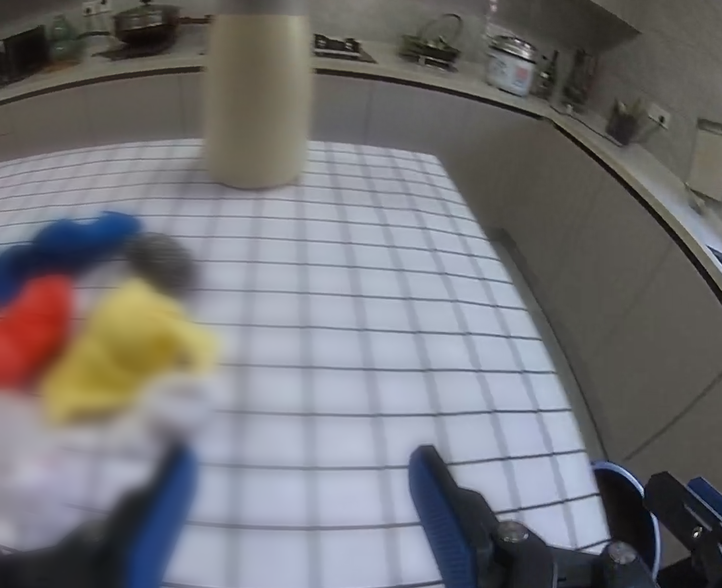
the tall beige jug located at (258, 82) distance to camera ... 0.371m
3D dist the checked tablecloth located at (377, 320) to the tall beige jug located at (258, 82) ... 0.272m
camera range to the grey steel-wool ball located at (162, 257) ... 0.288m
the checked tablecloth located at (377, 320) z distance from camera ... 0.329m
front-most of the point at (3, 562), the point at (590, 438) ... The point at (3, 562)
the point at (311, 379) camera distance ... 0.274m
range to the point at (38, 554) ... 0.052m
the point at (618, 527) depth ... 0.489m
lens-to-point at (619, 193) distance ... 1.293m
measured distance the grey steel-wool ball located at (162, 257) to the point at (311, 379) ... 0.151m
